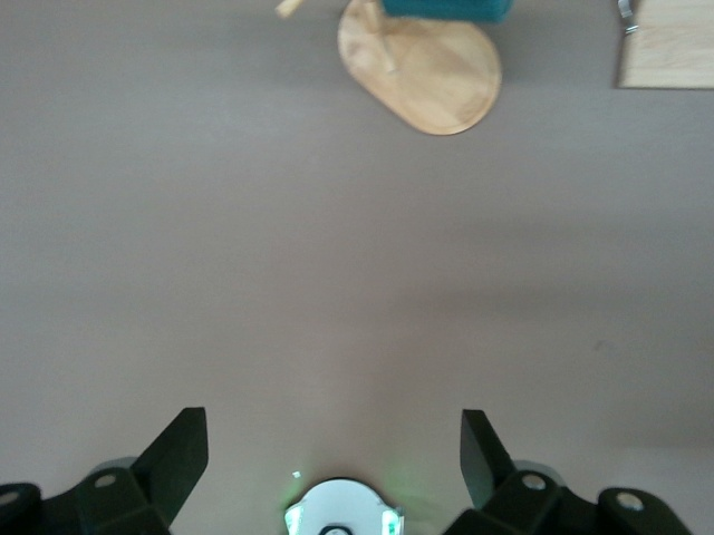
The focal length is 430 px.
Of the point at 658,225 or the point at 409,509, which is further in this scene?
the point at 409,509

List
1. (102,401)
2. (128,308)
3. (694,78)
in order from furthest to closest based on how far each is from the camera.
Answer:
(102,401) > (128,308) > (694,78)

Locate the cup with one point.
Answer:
(446, 10)

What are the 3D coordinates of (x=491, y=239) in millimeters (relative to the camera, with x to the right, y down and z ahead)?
(185, -47, 612)

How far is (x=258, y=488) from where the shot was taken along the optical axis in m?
0.73

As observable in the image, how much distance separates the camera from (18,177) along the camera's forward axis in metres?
0.62

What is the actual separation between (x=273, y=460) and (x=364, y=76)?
609 millimetres

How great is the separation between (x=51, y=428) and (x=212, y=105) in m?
0.60

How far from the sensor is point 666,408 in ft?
2.19

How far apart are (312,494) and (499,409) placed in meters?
0.33

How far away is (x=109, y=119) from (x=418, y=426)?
642 mm

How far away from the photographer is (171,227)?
626mm

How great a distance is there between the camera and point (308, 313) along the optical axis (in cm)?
65.1

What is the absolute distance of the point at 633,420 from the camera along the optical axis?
0.67 meters

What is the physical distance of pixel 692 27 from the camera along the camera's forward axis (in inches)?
20.56

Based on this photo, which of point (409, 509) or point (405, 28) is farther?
point (409, 509)

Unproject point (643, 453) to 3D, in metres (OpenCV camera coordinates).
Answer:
(0.453, 0.290, 0.687)

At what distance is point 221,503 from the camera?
0.74 metres
